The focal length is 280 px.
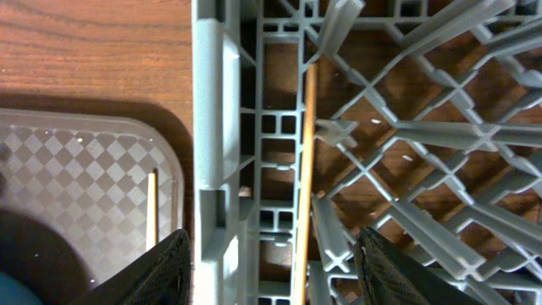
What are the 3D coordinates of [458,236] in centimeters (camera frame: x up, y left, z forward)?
(-5.7, -12.6, 18.1)

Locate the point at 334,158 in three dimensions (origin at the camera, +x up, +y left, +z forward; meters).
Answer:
(-0.005, -0.048, 0.200)

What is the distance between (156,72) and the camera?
206 millimetres

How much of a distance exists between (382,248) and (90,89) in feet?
0.756

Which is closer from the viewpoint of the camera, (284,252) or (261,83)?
(261,83)

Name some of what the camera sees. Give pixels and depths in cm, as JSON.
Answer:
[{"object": "grey rack", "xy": [212, 127], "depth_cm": 10.8}, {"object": "chopstick", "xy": [305, 170], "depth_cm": 17.7}]

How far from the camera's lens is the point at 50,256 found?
0.751 feet

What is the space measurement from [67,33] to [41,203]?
0.453 ft

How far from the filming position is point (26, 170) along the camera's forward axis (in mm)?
221

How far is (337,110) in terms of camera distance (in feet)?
0.640

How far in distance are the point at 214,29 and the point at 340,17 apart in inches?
2.10

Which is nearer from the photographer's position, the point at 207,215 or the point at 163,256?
the point at 163,256

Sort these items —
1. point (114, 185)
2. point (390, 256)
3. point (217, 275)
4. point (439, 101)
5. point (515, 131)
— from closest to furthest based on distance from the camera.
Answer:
point (390, 256)
point (217, 275)
point (515, 131)
point (439, 101)
point (114, 185)

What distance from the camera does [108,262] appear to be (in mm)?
225

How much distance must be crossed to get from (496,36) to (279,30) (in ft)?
0.440

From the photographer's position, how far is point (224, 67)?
0.120 meters

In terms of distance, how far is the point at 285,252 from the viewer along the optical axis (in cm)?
21.0

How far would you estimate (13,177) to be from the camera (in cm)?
22.3
